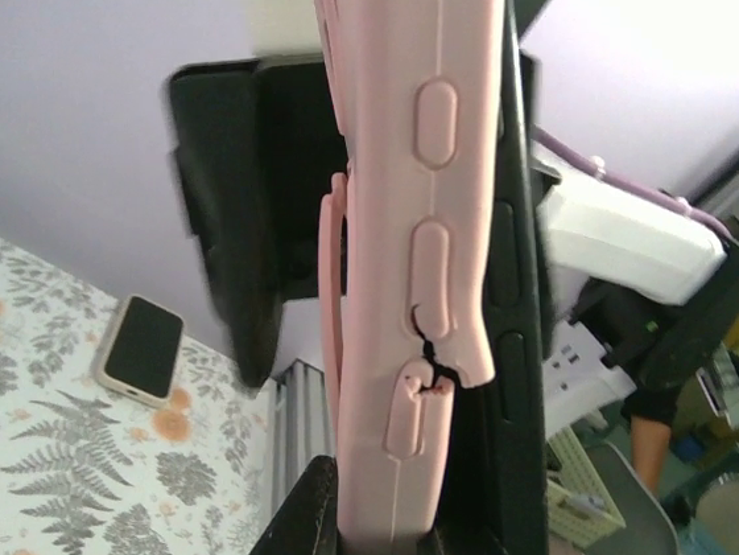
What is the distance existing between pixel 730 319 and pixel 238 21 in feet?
1.73

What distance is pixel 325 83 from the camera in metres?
0.14

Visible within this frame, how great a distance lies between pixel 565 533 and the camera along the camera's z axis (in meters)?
0.90

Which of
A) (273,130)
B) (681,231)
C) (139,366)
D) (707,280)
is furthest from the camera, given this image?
(139,366)

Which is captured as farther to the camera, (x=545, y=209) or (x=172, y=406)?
(x=172, y=406)

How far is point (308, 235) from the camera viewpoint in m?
0.17

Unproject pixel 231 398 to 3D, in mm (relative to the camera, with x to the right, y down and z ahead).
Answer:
(-160, 140, 660)

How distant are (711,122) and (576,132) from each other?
17.9cm

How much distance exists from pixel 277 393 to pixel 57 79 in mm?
443

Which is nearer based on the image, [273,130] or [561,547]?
[273,130]

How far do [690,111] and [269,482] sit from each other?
663 mm

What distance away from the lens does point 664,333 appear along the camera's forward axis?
42.4 cm

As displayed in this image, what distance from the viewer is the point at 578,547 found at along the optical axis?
923 mm

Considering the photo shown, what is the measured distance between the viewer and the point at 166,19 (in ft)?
1.91

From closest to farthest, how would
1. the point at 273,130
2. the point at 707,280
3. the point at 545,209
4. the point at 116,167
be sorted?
the point at 273,130, the point at 545,209, the point at 707,280, the point at 116,167

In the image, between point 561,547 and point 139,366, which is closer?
point 139,366

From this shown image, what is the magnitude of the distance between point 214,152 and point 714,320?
15.79 inches

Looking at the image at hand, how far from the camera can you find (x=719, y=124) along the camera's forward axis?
714 millimetres

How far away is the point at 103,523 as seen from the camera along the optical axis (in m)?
0.45

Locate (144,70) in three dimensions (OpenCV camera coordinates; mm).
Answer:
(-238, -218, 602)

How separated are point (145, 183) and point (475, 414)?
66.2 centimetres

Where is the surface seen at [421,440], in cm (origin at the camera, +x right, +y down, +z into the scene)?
(0.6, 1.7, 6.1)

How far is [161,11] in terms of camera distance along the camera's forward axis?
22.71 inches
